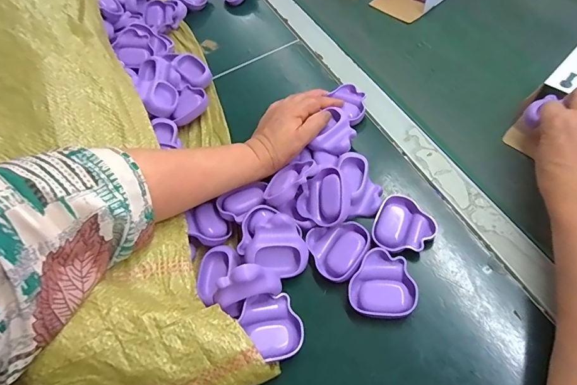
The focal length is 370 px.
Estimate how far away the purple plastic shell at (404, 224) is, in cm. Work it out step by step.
Opposite edges: (372, 227), (437, 227)
Actual size: about 7.0 cm
Apparent size = 437 - 372 = 65 px
Depth = focal length * actual size / apparent size = 370 * 7.0 / 65 = 39.8 cm
